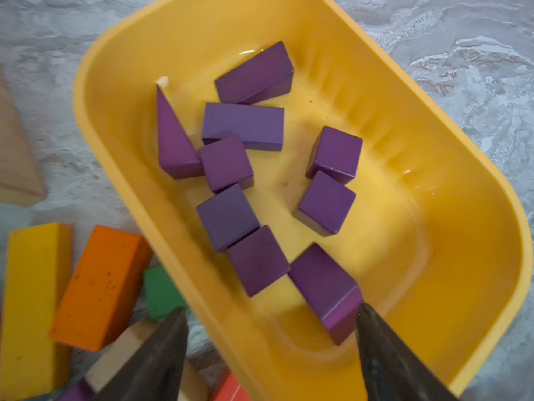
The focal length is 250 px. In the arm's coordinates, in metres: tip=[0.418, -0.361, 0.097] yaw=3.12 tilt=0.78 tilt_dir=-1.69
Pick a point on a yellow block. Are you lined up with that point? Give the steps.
Yellow block: pixel (32, 303)
Where the gripper would land if lowered vertically: (262, 291)
Gap right in the image ≈ -0.138 m
Gap up in the image ≈ -0.003 m
Image right, in the arm's axes = (cos(yaw), sin(yaw)) = (cos(3.12), sin(3.12)) = (-1.000, 0.022)
Image up, in the arm's axes = (-sin(yaw), cos(yaw)) = (-0.022, -1.000)
Move = gap right × image right + gap up × image up = -0.138 × (-1.000, 0.022) + (-0.003) × (-0.022, -1.000) = (0.138, 0.000) m
Goal = tip + move = (0.418, -0.361) + (0.138, 0.000) = (0.556, -0.361) m
Length of the move = √(0.138² + 0.000²) = 0.138 m
Lined up (within 0.02 m)? 0.138 ≥ 0.02, so no
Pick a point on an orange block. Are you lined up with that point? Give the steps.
Orange block: pixel (102, 288)
Where the gripper would land if lowered vertically: (262, 291)
Gap right in the image ≈ -0.092 m
Gap up in the image ≈ 0.005 m
Image right, in the arm's axes = (cos(yaw), sin(yaw)) = (cos(3.12), sin(3.12)) = (-1.000, 0.022)
Image up, in the arm's axes = (-sin(yaw), cos(yaw)) = (-0.022, -1.000)
Move = gap right × image right + gap up × image up = -0.092 × (-1.000, 0.022) + 0.005 × (-0.022, -1.000) = (0.092, -0.007) m
Goal = tip + move = (0.418, -0.361) + (0.092, -0.007) = (0.510, -0.368) m
Length of the move = √(0.092² + (-0.007)²) = 0.092 m
Lined up (within 0.02 m)? 0.092 ≥ 0.02, so no
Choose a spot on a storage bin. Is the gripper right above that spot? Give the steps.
Storage bin: pixel (488, 196)
Where the gripper would land if lowered vertically: (262, 291)
Gap right in the image ≈ 0.125 m
Gap up in the image ≈ 0.051 m
Image right, in the arm's axes = (cos(yaw), sin(yaw)) = (cos(3.12), sin(3.12)) = (-1.000, 0.022)
Image up, in the arm's axes = (-sin(yaw), cos(yaw)) = (-0.022, -1.000)
Move = gap right × image right + gap up × image up = 0.125 × (-1.000, 0.022) + 0.051 × (-0.022, -1.000) = (-0.126, -0.048) m
Goal = tip + move = (0.418, -0.361) + (-0.126, -0.048) = (0.292, -0.409) m
Length of the move = √((-0.126)² + (-0.048)²) = 0.135 m
Lined up (within 0.02 m)? 0.135 ≥ 0.02, so no
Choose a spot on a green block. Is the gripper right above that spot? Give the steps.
Green block: pixel (163, 291)
Where the gripper would land if lowered vertically: (262, 291)
Gap right in the image ≈ -0.062 m
Gap up in the image ≈ 0.002 m
Image right, in the arm's axes = (cos(yaw), sin(yaw)) = (cos(3.12), sin(3.12)) = (-1.000, 0.022)
Image up, in the arm's axes = (-sin(yaw), cos(yaw)) = (-0.022, -1.000)
Move = gap right × image right + gap up × image up = -0.062 × (-1.000, 0.022) + 0.002 × (-0.022, -1.000) = (0.062, -0.003) m
Goal = tip + move = (0.418, -0.361) + (0.062, -0.003) = (0.480, -0.364) m
Length of the move = √(0.062² + (-0.003)²) = 0.062 m
Lined up (within 0.02 m)? 0.062 ≥ 0.02, so no
